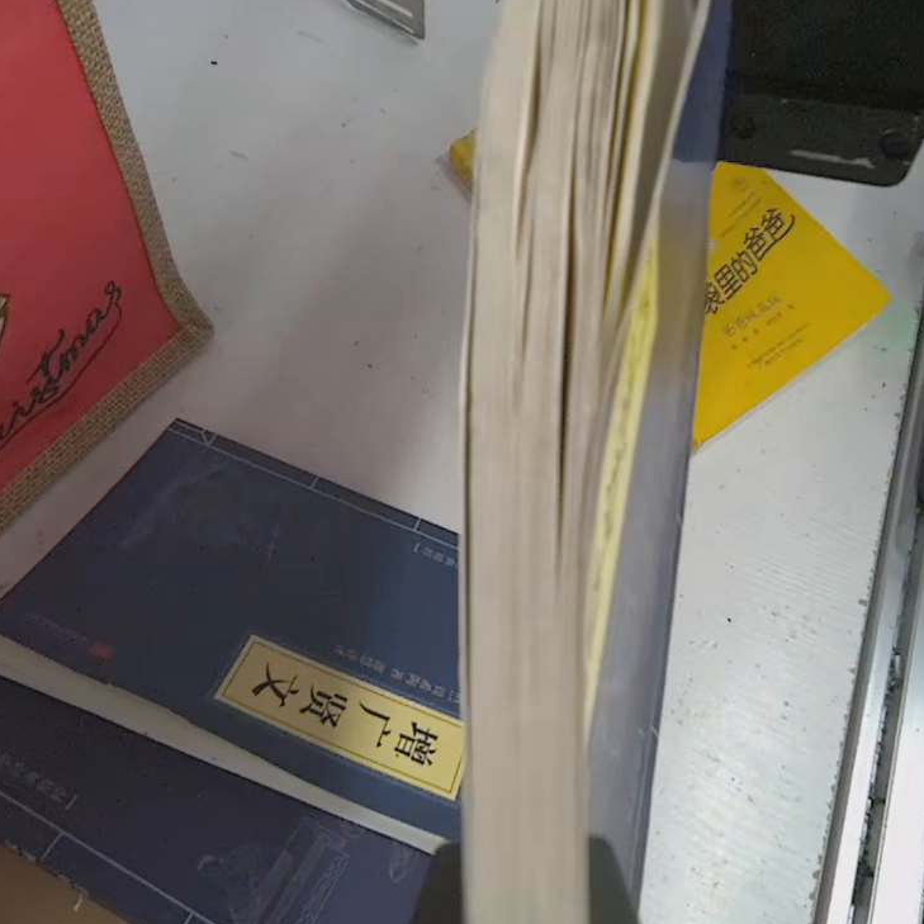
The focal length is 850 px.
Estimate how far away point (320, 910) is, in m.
0.290
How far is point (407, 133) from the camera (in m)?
0.493
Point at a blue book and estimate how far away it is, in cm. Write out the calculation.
Position in the image: (236, 614)
Edges: (206, 759), (323, 479)
Span in the image = sqrt((323 - 206)^2 + (759 - 479)^2) = 303 px
Actual span: about 12.1 cm
Depth = focal length * actual span / span in the image = 850 * 12.1 / 303 = 33.9 cm
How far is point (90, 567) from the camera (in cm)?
33.4
